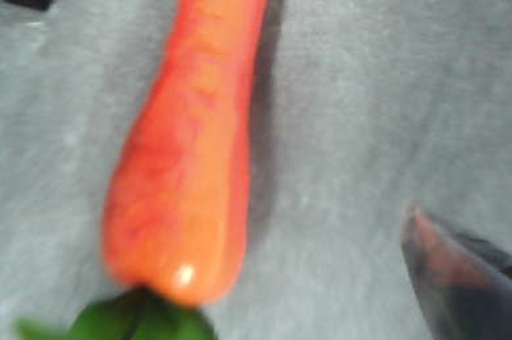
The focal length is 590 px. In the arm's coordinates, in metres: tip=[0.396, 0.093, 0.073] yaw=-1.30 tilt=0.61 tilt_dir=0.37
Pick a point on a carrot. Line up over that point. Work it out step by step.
Carrot: pixel (176, 214)
Going straight down, the gripper lands at: (204, 222)
Error right in the picture ~ -0.007 m
Error up in the picture ~ 0.002 m
Picture right, in the arm's axes = (cos(yaw), sin(yaw)) = (cos(-1.30), sin(-1.30)) = (0.267, -0.964)
Picture up, in the arm's axes = (-sin(yaw), cos(yaw)) = (0.964, 0.267)
Move = error right * picture right + error up * picture up = -0.007 * (0.267, -0.964) + 0.002 * (0.964, 0.267) = (0.000, 0.007) m
Goal = tip + move = (0.396, 0.093) + (0.000, 0.007) = (0.396, 0.100) m
Length of the move = sqrt(0.000**2 + 0.007**2) = 0.007 m
Lined up already (within 0.02 m)? 0.007 < 0.02, so yes
